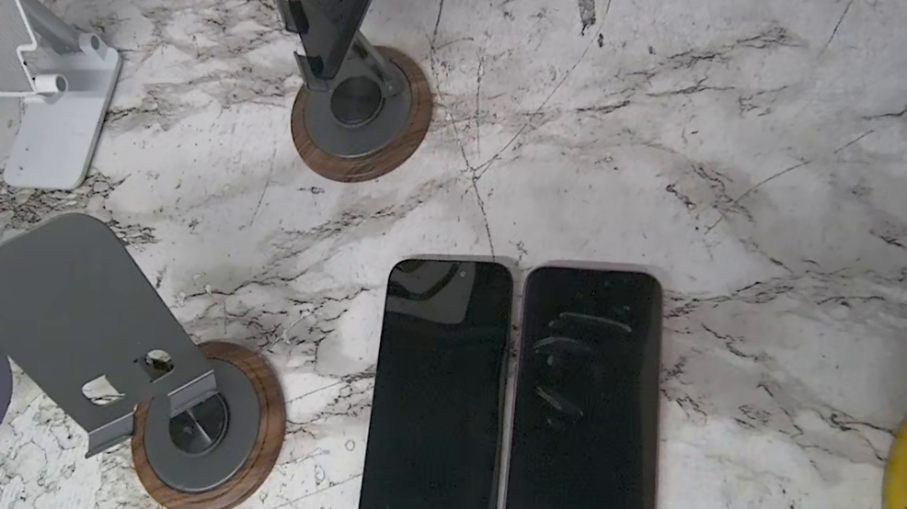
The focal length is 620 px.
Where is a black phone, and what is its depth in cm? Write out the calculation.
Location: (430, 473)
Edge pixels: (373, 400), (502, 411)
Size in pixels = √((502 − 373)² + (411 − 400)²) = 129 px
Actual size ≈ 7.1 cm
Depth = focal length × actual size ÷ size in pixels = 620 × 7.1 ÷ 129 = 34.1 cm
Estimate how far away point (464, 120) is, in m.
0.396
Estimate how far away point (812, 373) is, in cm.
30.8
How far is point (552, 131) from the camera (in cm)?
38.1
